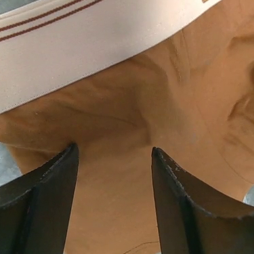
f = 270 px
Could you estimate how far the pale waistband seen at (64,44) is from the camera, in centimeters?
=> 12.0 cm.
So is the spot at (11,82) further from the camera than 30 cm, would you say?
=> Nope.
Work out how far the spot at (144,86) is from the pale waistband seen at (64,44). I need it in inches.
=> I'd say 1.8 in.
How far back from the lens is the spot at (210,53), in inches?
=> Estimated at 6.0 in.
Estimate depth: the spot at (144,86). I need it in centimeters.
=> The camera is 14.2 cm from the spot at (144,86).
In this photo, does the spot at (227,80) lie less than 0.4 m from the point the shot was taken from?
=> Yep.
